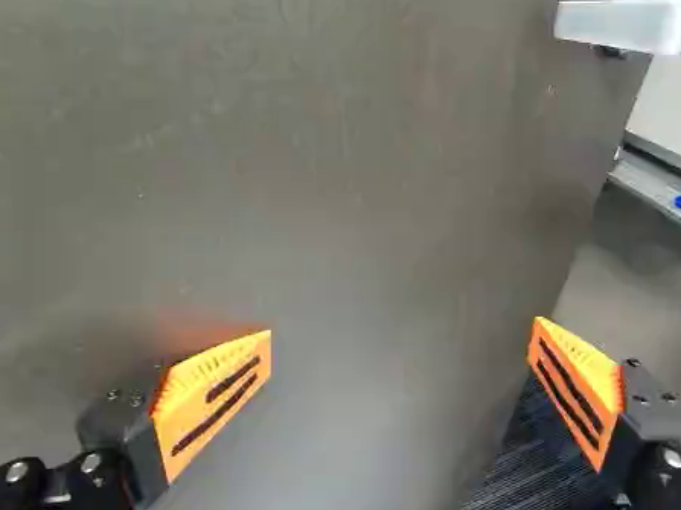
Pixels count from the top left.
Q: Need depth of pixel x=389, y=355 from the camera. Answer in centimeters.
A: From where the picture was taken, pixel x=389, y=355 is about 25 cm away.
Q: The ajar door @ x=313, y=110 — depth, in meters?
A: Seen from the camera, the ajar door @ x=313, y=110 lies at a depth of 0.13 m.
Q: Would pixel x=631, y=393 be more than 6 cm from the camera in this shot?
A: yes
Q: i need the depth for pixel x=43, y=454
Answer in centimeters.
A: The camera is separated from pixel x=43, y=454 by 13 cm.
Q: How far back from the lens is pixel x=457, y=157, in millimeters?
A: In camera coordinates, pixel x=457, y=157 has a depth of 182 mm.
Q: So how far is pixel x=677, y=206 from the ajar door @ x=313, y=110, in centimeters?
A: The distance of pixel x=677, y=206 from the ajar door @ x=313, y=110 is about 71 cm.
